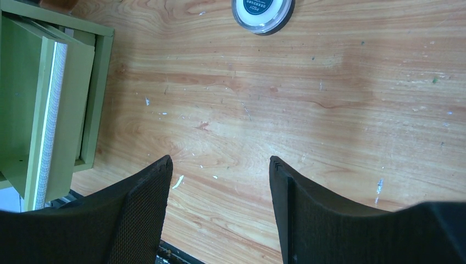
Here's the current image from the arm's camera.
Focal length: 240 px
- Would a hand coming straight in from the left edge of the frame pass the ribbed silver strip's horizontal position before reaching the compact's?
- Yes.
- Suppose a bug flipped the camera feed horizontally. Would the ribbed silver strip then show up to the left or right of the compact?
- Right.
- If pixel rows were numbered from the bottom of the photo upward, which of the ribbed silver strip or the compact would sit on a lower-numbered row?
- The ribbed silver strip.
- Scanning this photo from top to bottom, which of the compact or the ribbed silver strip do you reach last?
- The ribbed silver strip.
